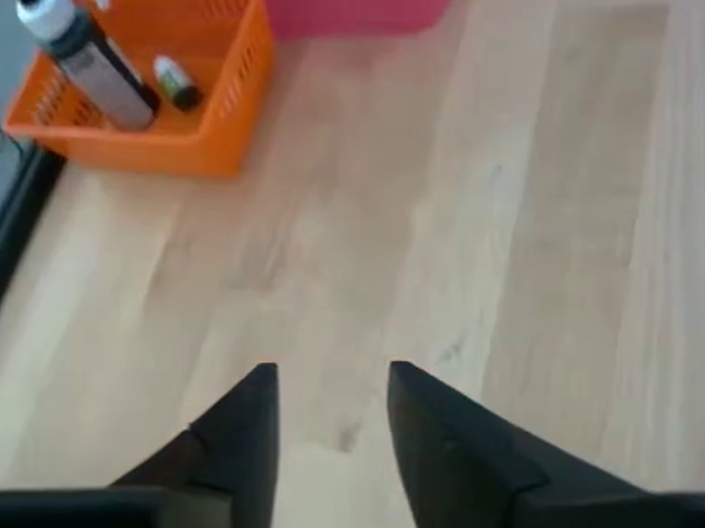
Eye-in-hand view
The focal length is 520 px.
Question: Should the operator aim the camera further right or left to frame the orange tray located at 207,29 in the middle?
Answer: Left

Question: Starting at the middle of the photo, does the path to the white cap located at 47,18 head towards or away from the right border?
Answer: Away from

